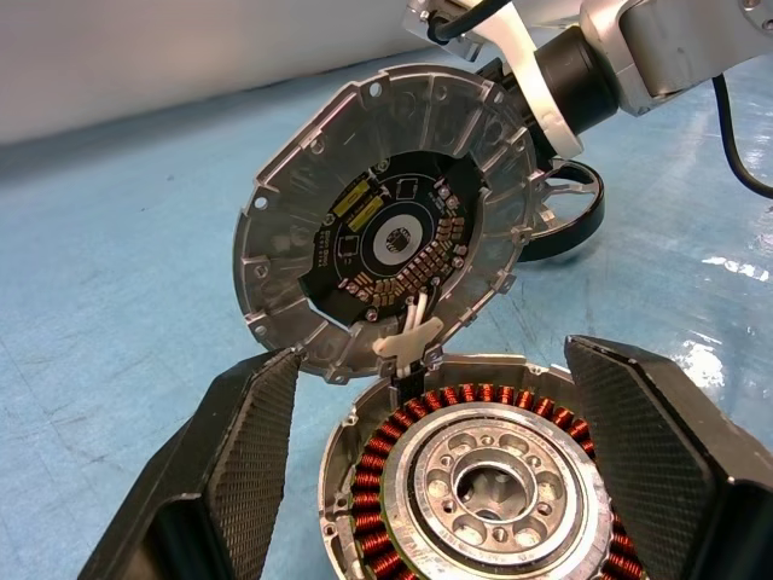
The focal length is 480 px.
### open gripper how much for the lid near (x=401, y=196)? [cm]
approx. 8.7 centimeters

### At what distance from the camera does the lid near (x=401, y=196) appear? [cm]
approx. 12.3 centimeters

